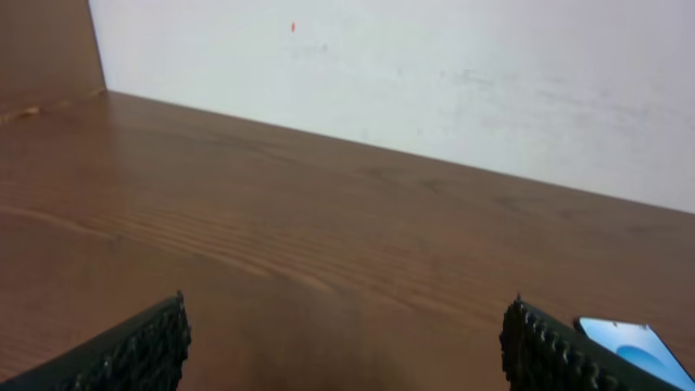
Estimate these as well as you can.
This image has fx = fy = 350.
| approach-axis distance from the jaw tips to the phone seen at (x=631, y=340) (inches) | 6.1 |
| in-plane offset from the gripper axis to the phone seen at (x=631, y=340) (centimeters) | 25.4 right, 18.4 down |
